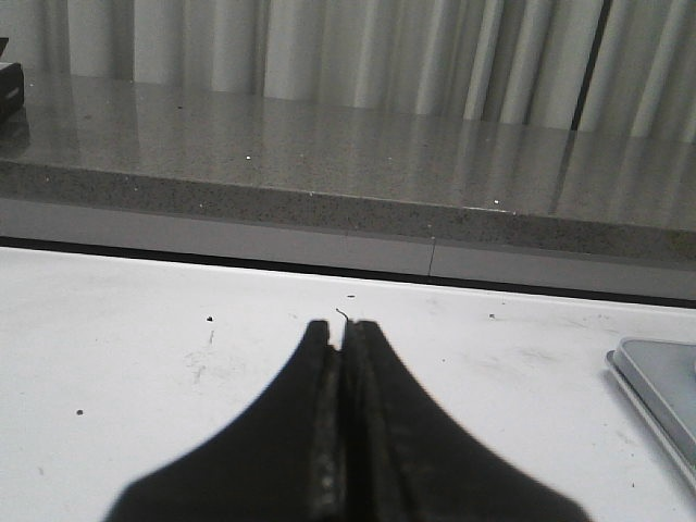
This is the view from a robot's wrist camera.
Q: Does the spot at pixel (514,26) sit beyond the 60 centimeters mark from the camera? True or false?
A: True.
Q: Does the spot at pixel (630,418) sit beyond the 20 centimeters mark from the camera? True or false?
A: True.
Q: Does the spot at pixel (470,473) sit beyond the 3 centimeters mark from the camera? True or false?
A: True.
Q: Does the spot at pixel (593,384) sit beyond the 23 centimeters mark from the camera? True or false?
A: True.
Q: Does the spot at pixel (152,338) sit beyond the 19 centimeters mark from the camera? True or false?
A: True.
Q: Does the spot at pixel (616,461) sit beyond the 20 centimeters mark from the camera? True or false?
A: True.
